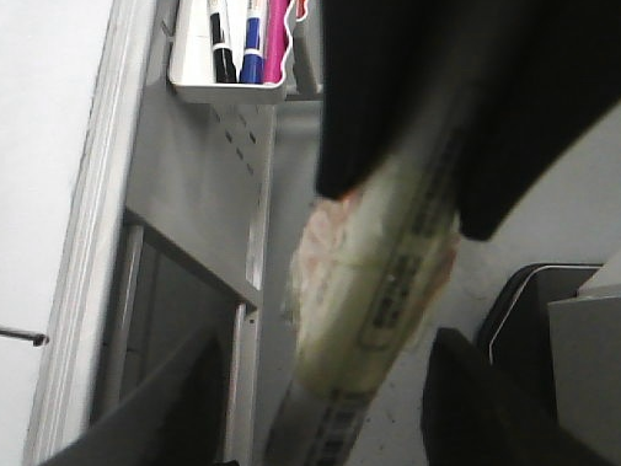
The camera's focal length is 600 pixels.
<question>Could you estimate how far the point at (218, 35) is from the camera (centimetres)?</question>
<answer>around 45.3 centimetres</answer>
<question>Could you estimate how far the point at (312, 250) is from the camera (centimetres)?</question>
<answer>around 10.0 centimetres</answer>
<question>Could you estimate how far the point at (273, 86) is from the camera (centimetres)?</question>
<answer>around 42.7 centimetres</answer>
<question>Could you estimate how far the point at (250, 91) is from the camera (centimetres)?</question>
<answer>around 43.2 centimetres</answer>
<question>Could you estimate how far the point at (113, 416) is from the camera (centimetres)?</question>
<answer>around 8.3 centimetres</answer>
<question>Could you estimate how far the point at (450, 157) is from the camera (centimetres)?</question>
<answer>around 7.8 centimetres</answer>
